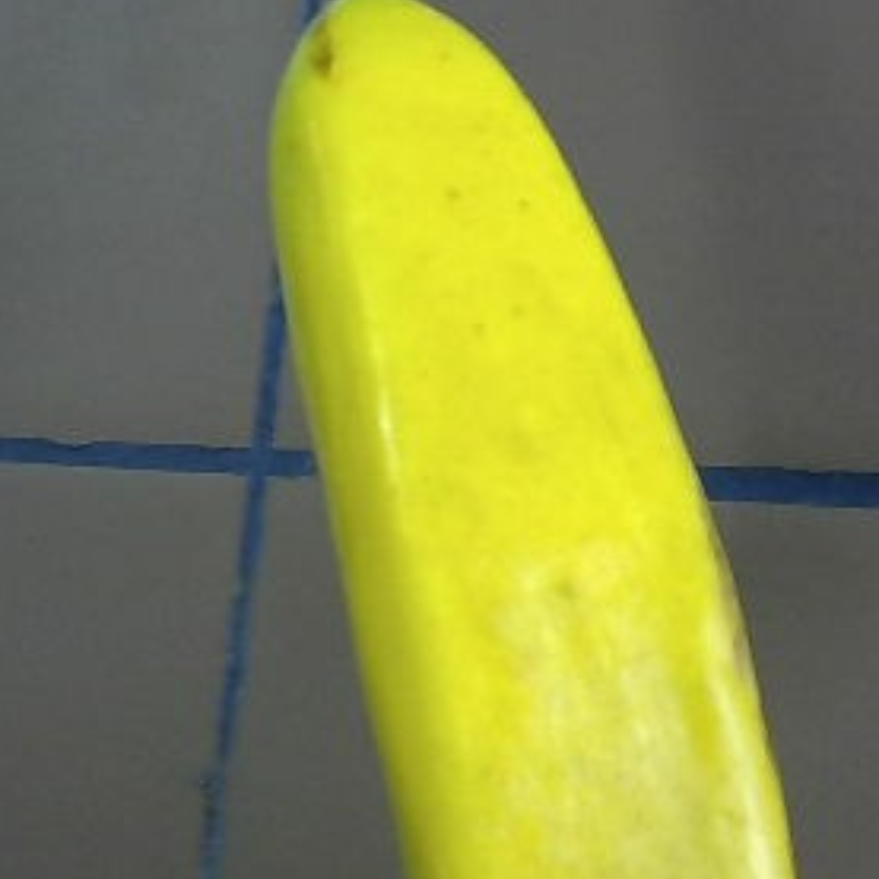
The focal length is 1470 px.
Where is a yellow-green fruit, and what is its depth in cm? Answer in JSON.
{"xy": [537, 588], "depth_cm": 12.5}
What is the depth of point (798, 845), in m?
0.393
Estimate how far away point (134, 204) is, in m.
0.578
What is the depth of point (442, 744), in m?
0.121
